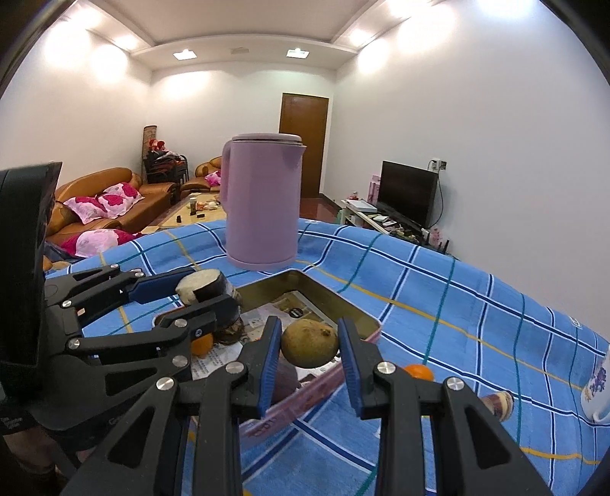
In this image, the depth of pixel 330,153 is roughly 392.0 cm.
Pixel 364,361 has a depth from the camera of 8.3 cm.
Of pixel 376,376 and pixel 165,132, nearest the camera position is pixel 376,376.
